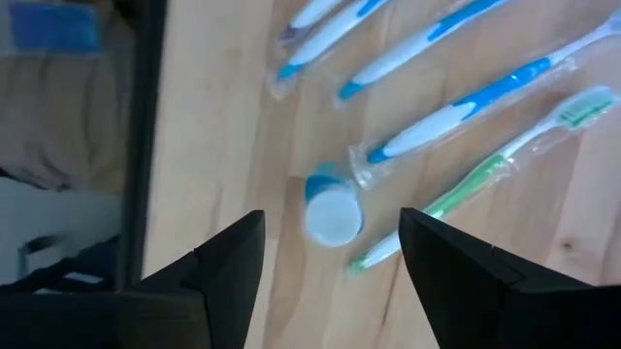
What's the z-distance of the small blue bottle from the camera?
12 cm.
